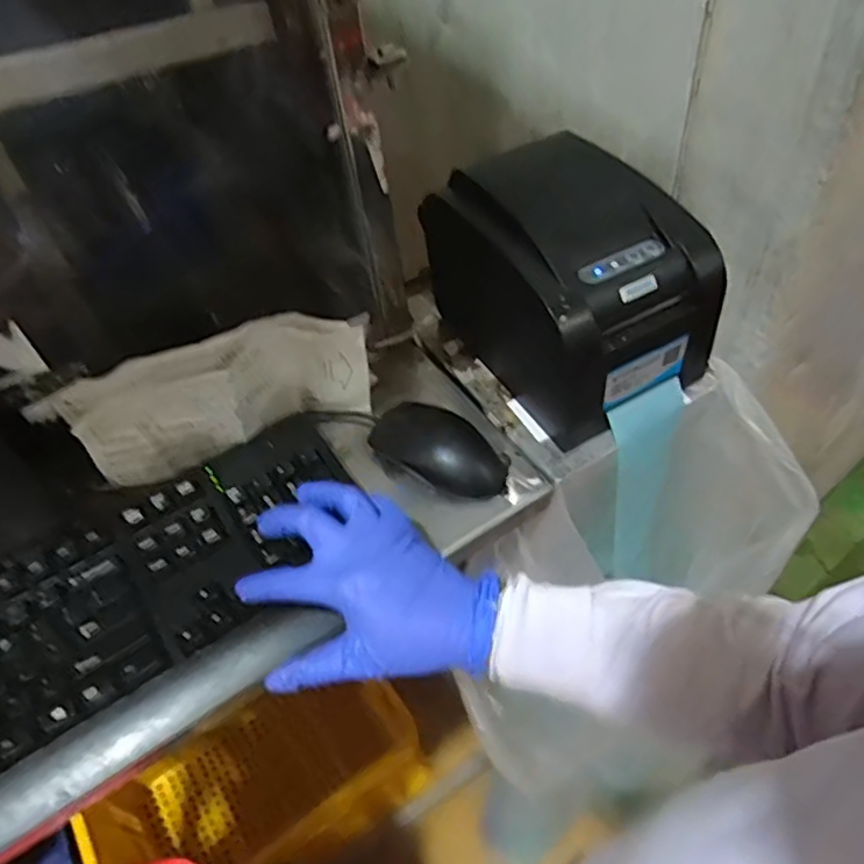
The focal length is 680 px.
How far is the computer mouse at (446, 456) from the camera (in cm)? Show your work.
Edge pixels: (374, 420), (506, 486)
Actual size ≈ 11.6 cm
Size in pixels = √((506 − 374)² + (486 − 420)²) = 148 px
Depth = focal length × actual size / size in pixels = 680 × 11.6 / 148 = 53.3 cm
